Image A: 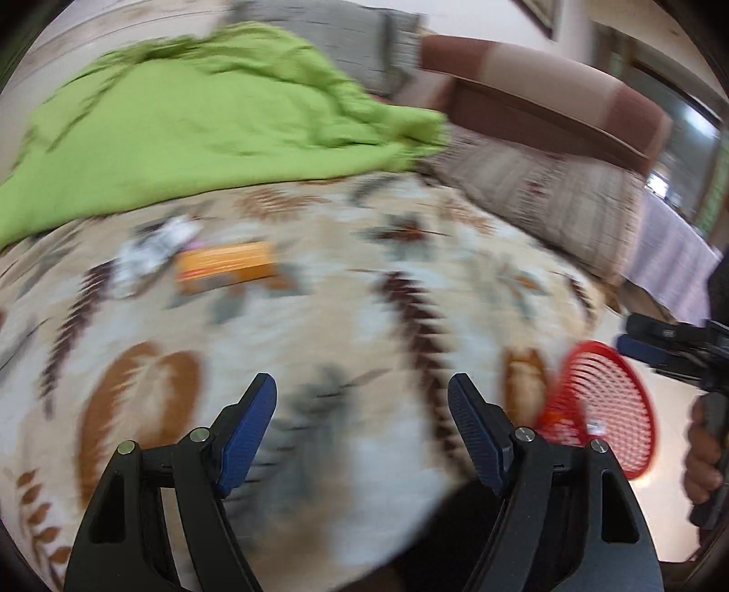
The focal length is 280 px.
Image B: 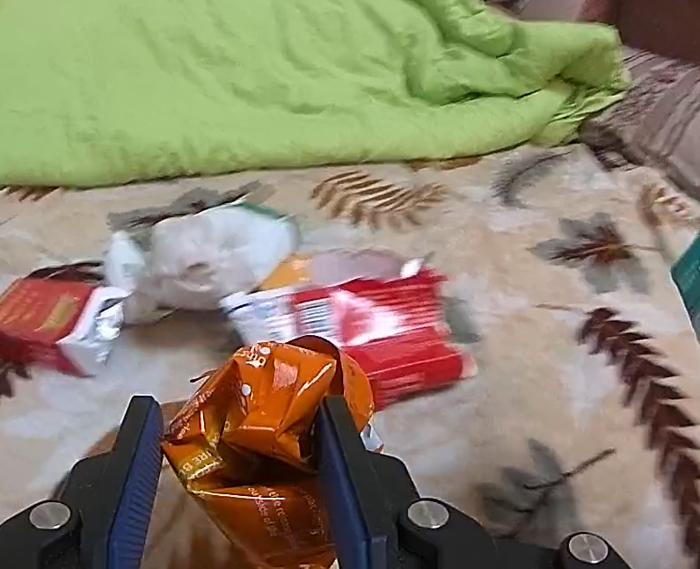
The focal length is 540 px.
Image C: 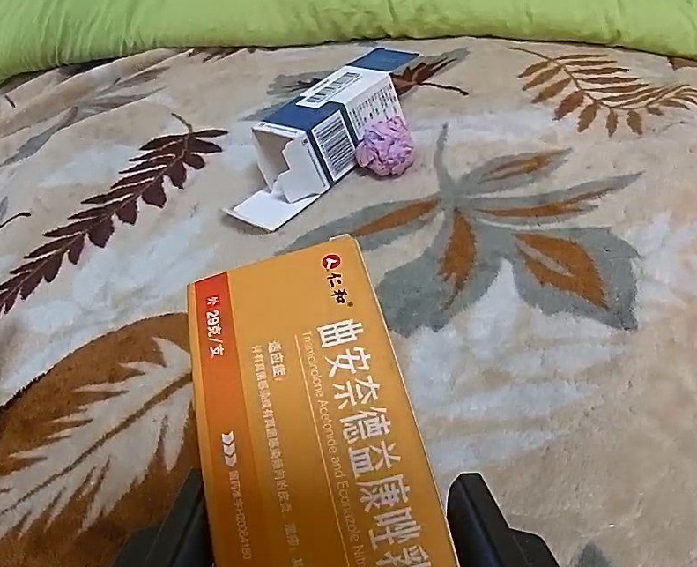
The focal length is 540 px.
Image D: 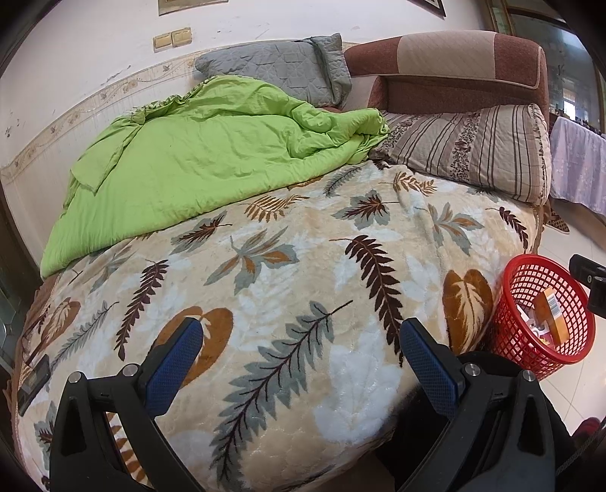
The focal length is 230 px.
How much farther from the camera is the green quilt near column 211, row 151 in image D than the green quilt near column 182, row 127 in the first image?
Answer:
22.2 centimeters
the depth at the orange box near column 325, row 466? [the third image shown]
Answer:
Approximately 10.1 centimeters
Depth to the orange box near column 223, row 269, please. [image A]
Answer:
Approximately 26.1 centimeters
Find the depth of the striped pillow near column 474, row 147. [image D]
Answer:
Approximately 46.3 centimeters
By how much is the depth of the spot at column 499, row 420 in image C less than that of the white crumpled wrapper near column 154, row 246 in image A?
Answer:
8.6 centimeters
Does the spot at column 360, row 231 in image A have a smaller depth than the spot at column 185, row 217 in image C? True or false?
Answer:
False
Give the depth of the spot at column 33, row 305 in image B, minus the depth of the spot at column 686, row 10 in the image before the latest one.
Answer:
-8.6 centimeters
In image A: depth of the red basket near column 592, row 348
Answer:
Approximately 28.8 centimeters
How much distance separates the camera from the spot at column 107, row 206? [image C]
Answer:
Approximately 29.7 centimeters
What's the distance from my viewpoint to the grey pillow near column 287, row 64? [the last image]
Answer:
Approximately 73.7 centimeters
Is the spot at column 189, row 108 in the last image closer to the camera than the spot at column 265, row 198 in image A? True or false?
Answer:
False
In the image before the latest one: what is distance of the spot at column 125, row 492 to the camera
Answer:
Approximately 15.6 centimeters
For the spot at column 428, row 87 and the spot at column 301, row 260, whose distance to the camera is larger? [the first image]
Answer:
The spot at column 428, row 87
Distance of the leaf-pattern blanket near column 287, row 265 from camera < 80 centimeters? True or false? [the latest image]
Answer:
True
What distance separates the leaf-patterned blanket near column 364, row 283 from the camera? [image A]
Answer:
Approximately 31.0 centimeters
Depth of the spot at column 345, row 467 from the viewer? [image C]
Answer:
Approximately 10.1 centimeters
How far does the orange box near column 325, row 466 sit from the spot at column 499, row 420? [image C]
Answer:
Approximately 7.8 centimeters
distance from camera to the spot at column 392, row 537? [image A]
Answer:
Approximately 14.2 centimeters
